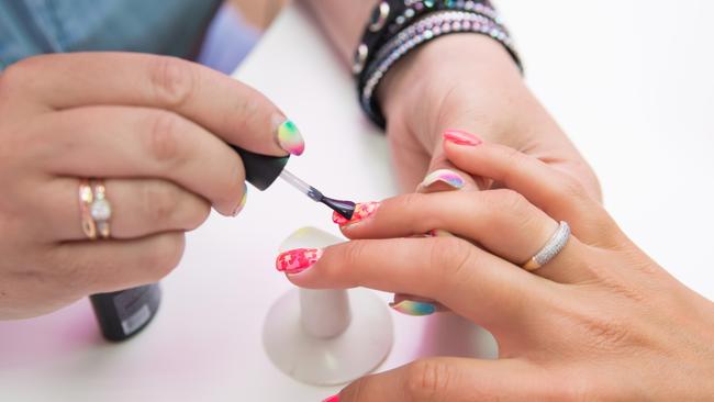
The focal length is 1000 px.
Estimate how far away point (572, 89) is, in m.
0.482
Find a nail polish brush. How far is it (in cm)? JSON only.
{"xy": [276, 169], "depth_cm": 33.3}
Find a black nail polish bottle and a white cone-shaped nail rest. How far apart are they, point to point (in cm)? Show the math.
Black nail polish bottle: at (126, 310), depth ≈ 37.3 cm
White cone-shaped nail rest: at (326, 327), depth ≈ 37.8 cm
Offset across the image ≈ 7.5 cm
Depth offset = 37.8 - 37.3 = 0.5 cm
Distance = sqrt(offset across the image^2 + depth offset^2) = sqrt(7.5^2 + 0.5^2) = 7.5 cm
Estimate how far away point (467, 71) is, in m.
0.416
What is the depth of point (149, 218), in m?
0.315
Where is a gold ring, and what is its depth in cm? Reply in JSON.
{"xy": [86, 210], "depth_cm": 30.7}
